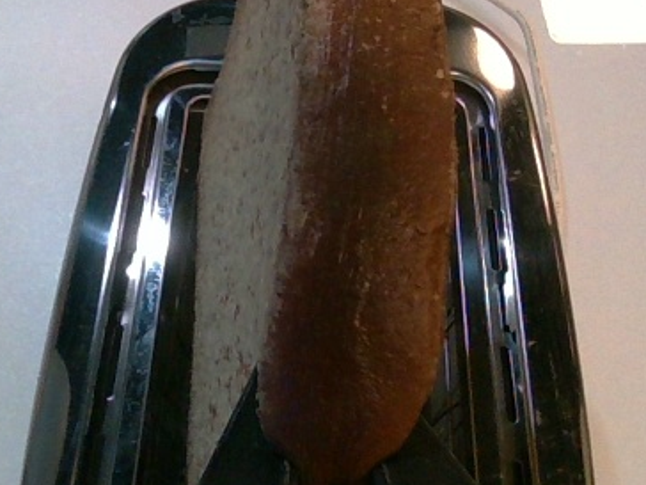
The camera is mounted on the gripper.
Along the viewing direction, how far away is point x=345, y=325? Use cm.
In camera coordinates, point x=345, y=325 has a depth of 7.2 centimetres.

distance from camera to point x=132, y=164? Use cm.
In this image, the depth of point x=132, y=164 is roughly 23.3 centimetres.

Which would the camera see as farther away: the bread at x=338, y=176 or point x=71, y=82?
Of the bread at x=338, y=176 and point x=71, y=82, the camera is farther from point x=71, y=82.

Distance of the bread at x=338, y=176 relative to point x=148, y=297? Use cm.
Point x=148, y=297 and the bread at x=338, y=176 are 15.3 centimetres apart.

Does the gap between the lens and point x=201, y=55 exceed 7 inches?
yes

